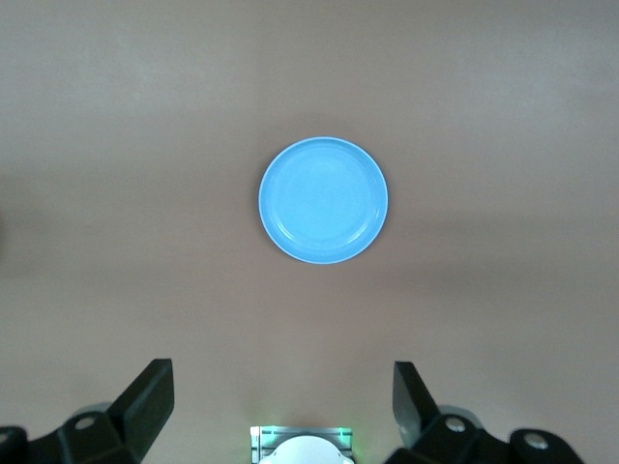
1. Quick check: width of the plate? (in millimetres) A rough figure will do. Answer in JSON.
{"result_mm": 198}
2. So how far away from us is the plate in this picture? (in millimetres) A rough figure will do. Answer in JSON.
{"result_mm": 589}
